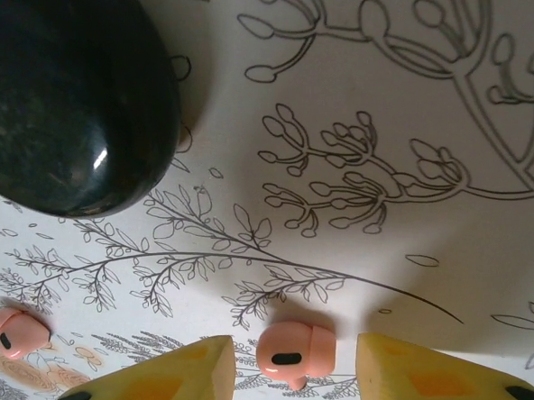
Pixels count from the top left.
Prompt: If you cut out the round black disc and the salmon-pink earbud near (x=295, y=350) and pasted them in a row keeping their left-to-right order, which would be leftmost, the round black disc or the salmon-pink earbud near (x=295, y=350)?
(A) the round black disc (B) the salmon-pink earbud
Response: (A) the round black disc

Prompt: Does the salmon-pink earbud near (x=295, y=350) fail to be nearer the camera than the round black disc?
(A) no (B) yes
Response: (B) yes

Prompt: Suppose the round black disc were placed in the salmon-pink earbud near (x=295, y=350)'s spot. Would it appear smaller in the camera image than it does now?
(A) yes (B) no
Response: (A) yes

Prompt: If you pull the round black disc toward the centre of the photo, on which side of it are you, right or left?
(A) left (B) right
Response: (B) right

